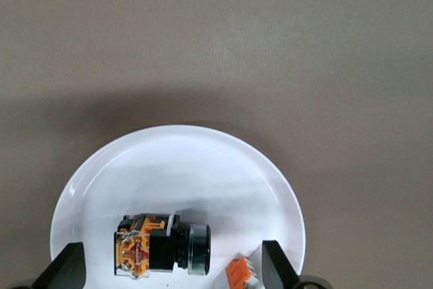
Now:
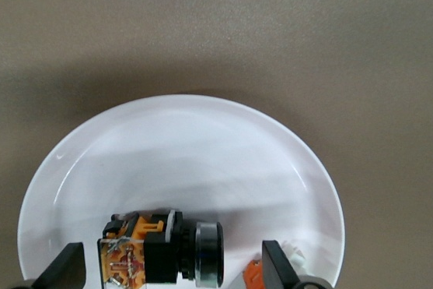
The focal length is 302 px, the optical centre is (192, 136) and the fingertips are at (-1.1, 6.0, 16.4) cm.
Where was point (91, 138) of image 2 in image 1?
[111, 155]
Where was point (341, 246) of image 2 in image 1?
[303, 248]
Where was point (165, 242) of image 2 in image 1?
[166, 236]
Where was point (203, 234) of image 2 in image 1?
[195, 233]
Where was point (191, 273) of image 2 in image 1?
[185, 262]
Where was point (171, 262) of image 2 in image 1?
[170, 253]
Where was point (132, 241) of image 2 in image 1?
[141, 234]
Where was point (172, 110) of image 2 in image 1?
[176, 136]
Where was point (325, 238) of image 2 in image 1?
[290, 241]
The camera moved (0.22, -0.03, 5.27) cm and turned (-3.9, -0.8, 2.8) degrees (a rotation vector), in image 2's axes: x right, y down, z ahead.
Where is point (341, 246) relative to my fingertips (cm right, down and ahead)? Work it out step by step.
Match in image 1: (303, 248)
Lens distortion: small
Without the rotation = (303, 248) rotated by (3.9, 0.8, -2.8) degrees = (310, 220)
Disparity in x = 310 − 341 = -31 px
Pixels from centre = 310 − 192 = 118 px
Depth = (focal length × move right − pixels from centre × move ahead) ÷ disparity = (302 × 0.22 − 118 × 5.27) ÷ (-31) = (66.44 − 621.86) ÷ (-31) = -555.42 ÷ (-31) = 17.9 cm
Right of the camera = (x − centre x) × depth ÷ focal length = (341 − 192) × 17.9 ÷ 302 = 8.8 cm
Down from the camera = (y − centre y) × depth ÷ focal length = (246 − 136) × 17.9 ÷ 302 = 6.5 cm
From the fingertips = (right, down, depth) − fingertips = (8.8, 6.5, 17.9) − (-1.1, 6.0, 16.4) = (9.9, 0.5, 1.5) cm
Would closing now pinch that exact spot? no
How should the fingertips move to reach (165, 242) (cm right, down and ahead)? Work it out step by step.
Match in image 1: (166, 236)
Lens distortion: small
Without the rotation = (166, 236) rotated by (3.9, 0.8, -2.8) degrees = (175, 215)
Disparity in y = 215 − 242 = -27 px
Pixels from centre = 215 − 136 = 79 px
Depth = (focal length × move down − pixels from centre × move ahead) ÷ disparity = (302 × (-0.03) − 79 × 5.27) ÷ (-27) = (-9.06 − 416.33) ÷ (-27) = -425.39 ÷ (-27) = 15.8 cm
Right of the camera = (x − centre x) × depth ÷ focal length = (165 − 192) × 15.8 ÷ 302 = -1.4 cm
Down from the camera = (y − centre y) × depth ÷ focal length = (242 − 136) × 15.8 ÷ 302 = 5.5 cm
From the fingertips = (right, down, depth) − fingertips = (-1.4, 5.5, 15.8) − (-1.1, 6.0, 16.4) = (-0.3, -0.5, -0.6) cm
Would closing now pinch that exact spot? yes
